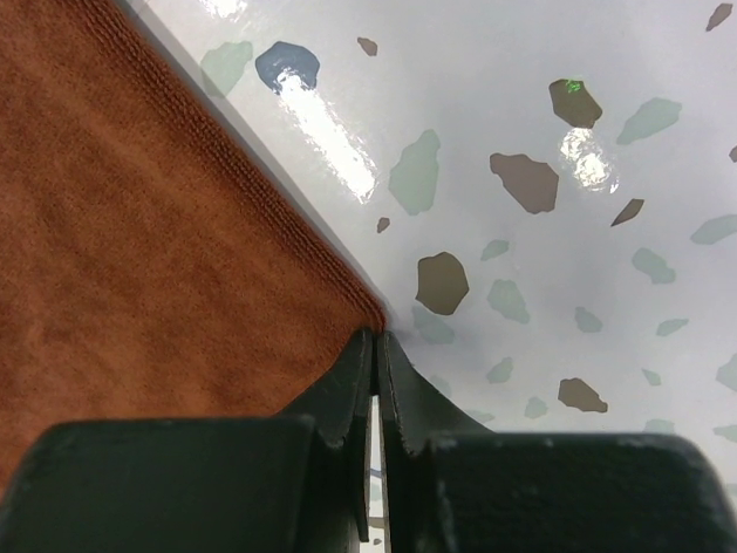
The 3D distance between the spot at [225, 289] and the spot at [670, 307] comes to 0.131 meters.
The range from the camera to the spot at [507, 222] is 0.123 meters.
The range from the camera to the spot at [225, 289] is 0.145 meters.
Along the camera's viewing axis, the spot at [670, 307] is 0.127 meters out.
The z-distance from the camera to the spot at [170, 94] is 0.118 meters.
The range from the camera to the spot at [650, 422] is 0.149 meters.
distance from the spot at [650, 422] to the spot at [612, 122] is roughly 0.102 meters
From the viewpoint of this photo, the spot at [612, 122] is 0.106 meters away.
